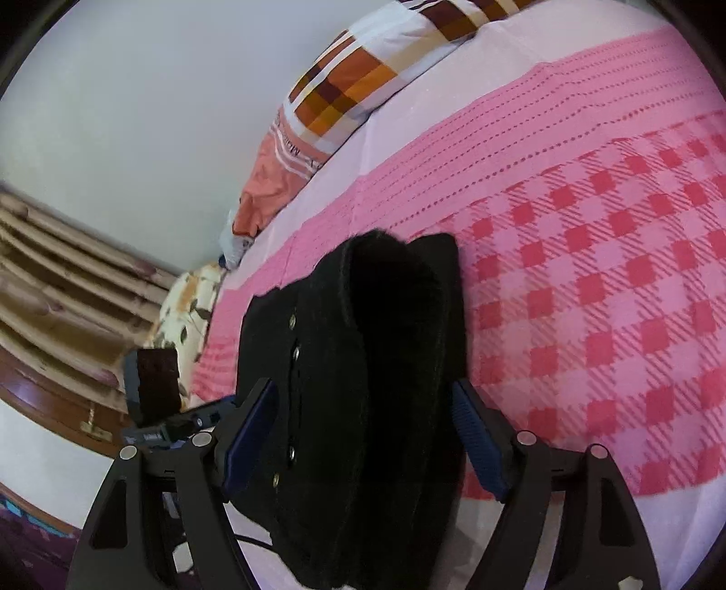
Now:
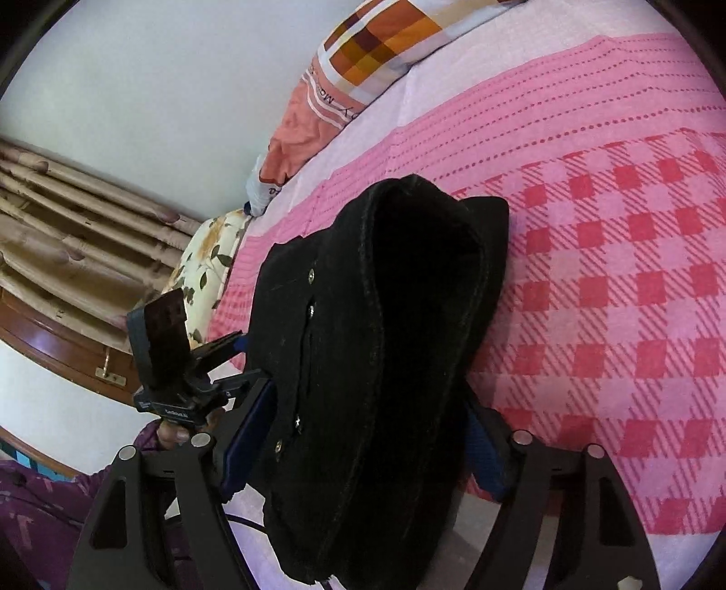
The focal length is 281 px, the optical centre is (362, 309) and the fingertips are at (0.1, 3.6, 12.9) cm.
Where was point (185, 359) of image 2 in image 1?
[175, 408]
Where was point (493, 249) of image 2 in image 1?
[449, 282]
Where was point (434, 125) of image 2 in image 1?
[393, 172]
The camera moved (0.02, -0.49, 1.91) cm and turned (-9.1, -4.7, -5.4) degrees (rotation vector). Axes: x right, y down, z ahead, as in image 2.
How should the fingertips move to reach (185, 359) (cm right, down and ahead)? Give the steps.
Match in image 1: (175, 408)
Lens distortion: too large to triangulate
Depth ≈ 25.6 cm
Right of the camera ≈ -19.1 cm
Down from the camera ≈ 5.4 cm
From the fingertips = (right, down, depth) − fingertips = (-19.1, 5.4, 25.6) − (0.1, 3.6, 12.9) = (-19.2, 1.8, 12.7) cm
Between the fingers? no
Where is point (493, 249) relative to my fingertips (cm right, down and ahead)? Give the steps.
Match in image 1: (449, 282)
Lens distortion: too large to triangulate
Depth ≈ 11.2 cm
Right of the camera ≈ 5.8 cm
Down from the camera ≈ -2.6 cm
From the fingertips = (right, down, depth) − fingertips = (5.8, -2.6, 11.2) − (0.1, 3.6, 12.9) = (5.7, -6.2, -1.7) cm
Between the fingers? no
